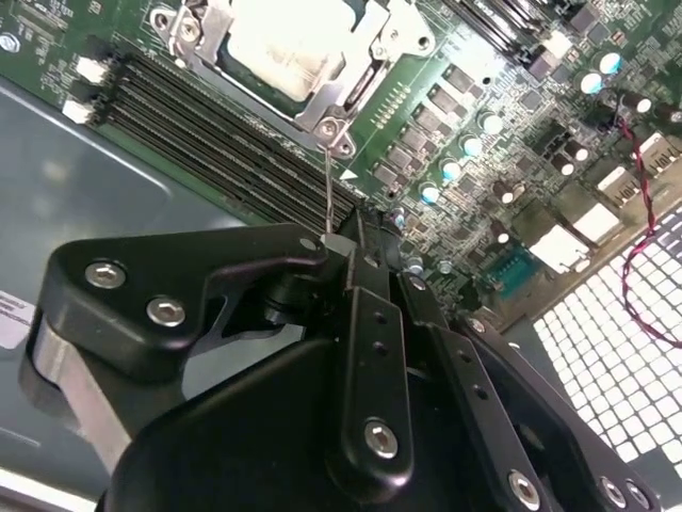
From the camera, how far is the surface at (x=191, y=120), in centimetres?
19.4
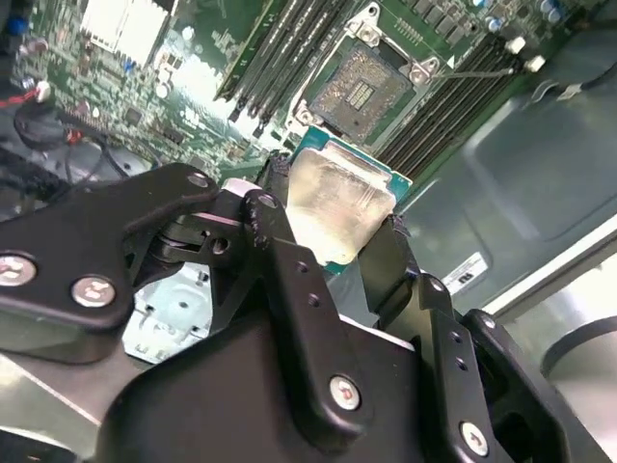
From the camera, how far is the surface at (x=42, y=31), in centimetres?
25.8
